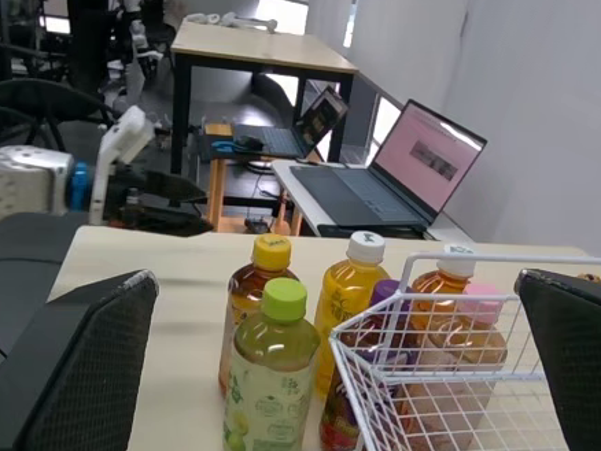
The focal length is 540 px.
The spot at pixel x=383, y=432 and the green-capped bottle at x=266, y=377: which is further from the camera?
the green-capped bottle at x=266, y=377
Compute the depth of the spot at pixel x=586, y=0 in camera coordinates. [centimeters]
around 104.1 centimeters
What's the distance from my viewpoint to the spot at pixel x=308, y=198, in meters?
around 1.234 meters
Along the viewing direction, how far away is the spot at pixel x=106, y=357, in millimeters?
around 77 millimeters
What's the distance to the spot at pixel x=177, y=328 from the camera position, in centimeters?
around 53.1 centimeters
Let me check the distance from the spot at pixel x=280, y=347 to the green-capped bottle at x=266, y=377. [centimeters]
around 2.3 centimeters
